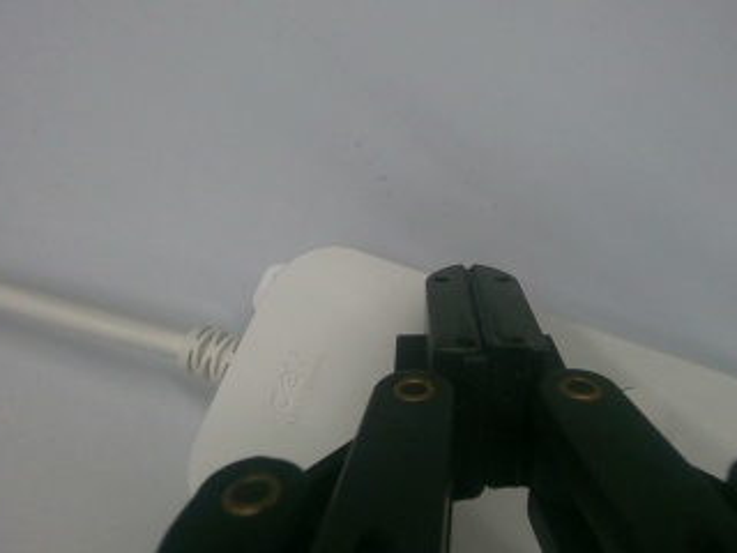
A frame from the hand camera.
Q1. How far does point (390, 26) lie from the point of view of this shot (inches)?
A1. About 7.2 inches.

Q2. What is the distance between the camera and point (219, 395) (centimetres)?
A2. Maybe 10.9 centimetres.

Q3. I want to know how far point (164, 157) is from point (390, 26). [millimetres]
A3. 92 millimetres

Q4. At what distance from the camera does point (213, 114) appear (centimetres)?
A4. 17.4 centimetres, roughly.

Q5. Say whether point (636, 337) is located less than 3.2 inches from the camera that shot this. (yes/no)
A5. No

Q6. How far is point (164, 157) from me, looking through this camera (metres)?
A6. Close to 0.169 metres.

